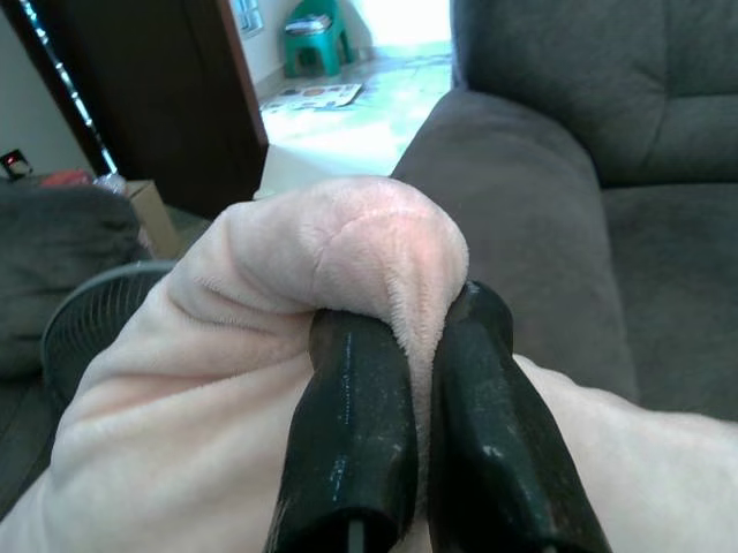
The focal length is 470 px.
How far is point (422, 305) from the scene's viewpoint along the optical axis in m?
0.07

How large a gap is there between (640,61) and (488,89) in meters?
0.21

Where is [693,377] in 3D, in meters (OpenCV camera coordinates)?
(0.304, 0.101, 0.436)

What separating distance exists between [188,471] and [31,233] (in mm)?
616

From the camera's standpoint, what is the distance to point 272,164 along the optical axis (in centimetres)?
116.5

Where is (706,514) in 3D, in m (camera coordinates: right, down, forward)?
(0.093, 0.068, 0.129)

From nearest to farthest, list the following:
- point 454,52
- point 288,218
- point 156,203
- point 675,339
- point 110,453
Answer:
1. point 288,218
2. point 110,453
3. point 675,339
4. point 454,52
5. point 156,203

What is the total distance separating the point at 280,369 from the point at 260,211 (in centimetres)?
4.0

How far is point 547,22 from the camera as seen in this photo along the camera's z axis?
675 millimetres

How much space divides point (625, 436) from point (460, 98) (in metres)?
0.72

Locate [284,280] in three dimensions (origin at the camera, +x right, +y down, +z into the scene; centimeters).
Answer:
(-1.7, 0.2, 9.0)

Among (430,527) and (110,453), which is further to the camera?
(110,453)

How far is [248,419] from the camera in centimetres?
11.1

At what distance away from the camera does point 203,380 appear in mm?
115

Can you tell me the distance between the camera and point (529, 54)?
27.36 inches

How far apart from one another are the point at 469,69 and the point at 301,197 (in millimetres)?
770

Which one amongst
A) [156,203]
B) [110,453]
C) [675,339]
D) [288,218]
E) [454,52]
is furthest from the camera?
[156,203]

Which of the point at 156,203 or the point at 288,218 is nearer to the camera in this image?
the point at 288,218

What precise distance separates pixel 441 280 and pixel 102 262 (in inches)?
25.49

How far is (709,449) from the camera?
0.458ft

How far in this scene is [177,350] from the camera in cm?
11.4

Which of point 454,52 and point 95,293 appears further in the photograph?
point 454,52

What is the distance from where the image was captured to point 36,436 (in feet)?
1.81
